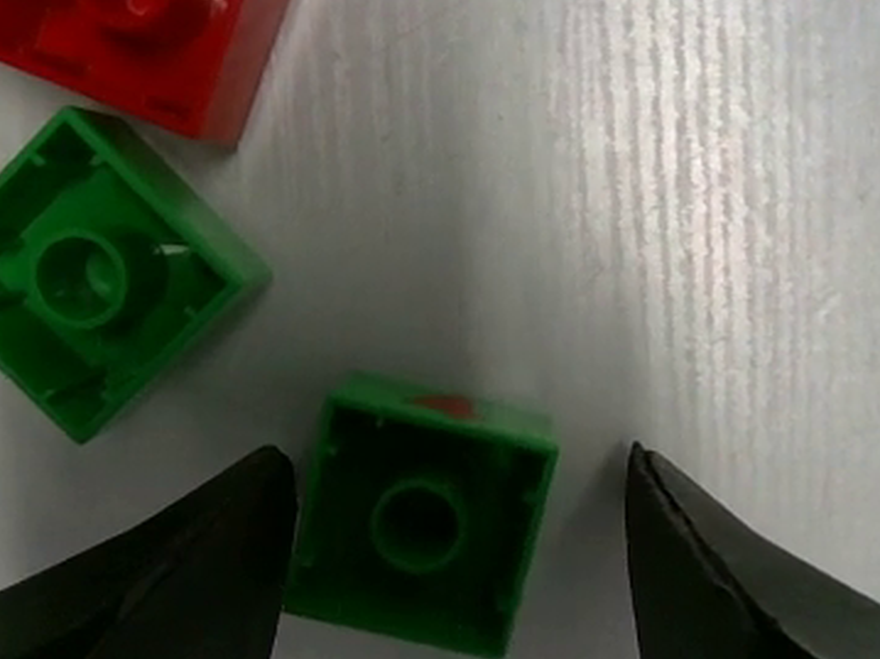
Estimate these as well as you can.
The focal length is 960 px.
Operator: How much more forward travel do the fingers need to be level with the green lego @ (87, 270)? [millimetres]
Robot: about 10 mm
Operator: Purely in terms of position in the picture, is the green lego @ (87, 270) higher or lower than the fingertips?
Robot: higher
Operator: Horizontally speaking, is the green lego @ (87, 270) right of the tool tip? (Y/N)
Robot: N
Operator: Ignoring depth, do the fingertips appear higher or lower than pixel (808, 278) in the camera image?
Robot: lower
